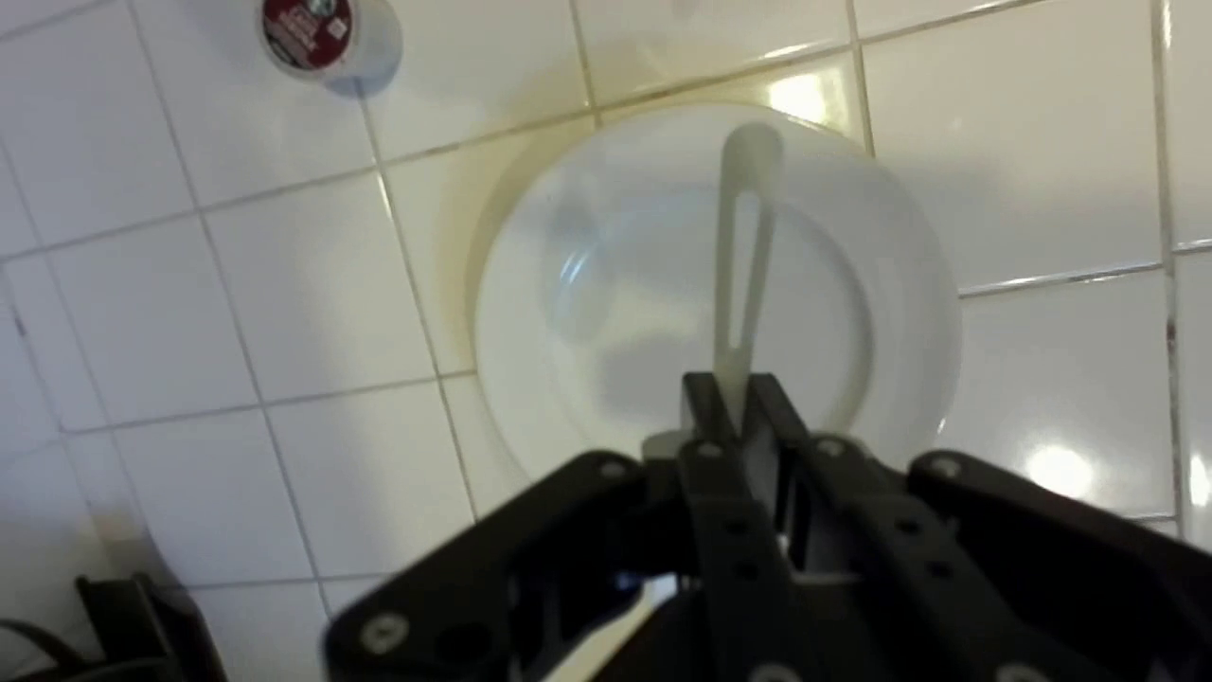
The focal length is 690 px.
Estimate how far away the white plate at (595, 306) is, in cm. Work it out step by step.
True size ≈ 20.7 cm
Opposite edges: (479, 295), (951, 279)
Apparent size = sqrt((951 - 479)^2 + (295 - 279)^2) = 472 px
Depth = focal length * true size / apparent size = 690 * 20.7 / 472 = 30.3 cm
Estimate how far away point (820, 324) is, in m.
0.31
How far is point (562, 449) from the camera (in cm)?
34.0
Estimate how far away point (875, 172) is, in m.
0.28
